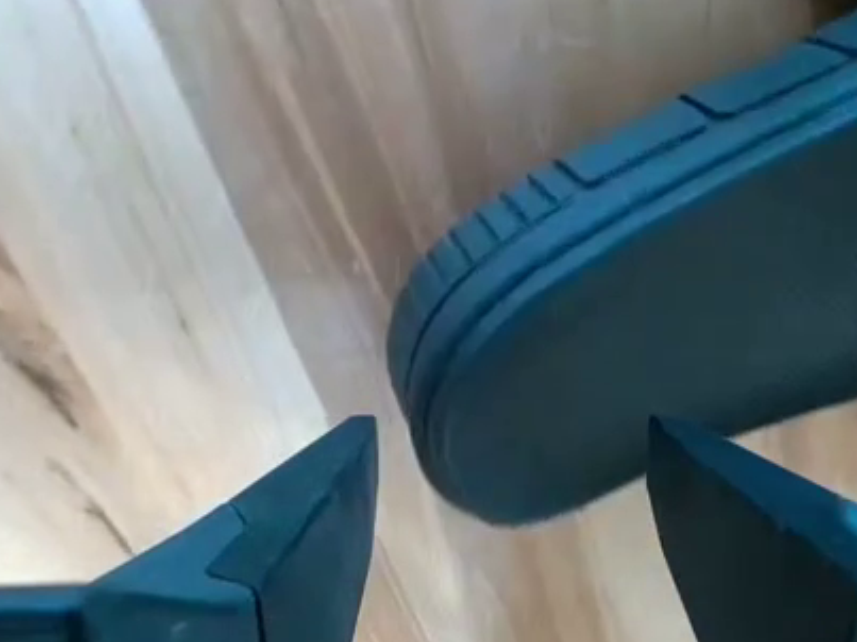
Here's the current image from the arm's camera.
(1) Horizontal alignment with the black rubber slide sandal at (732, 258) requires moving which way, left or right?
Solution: right
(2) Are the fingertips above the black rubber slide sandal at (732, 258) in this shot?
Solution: no
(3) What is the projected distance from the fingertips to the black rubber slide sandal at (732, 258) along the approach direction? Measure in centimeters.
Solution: 2.3 centimeters
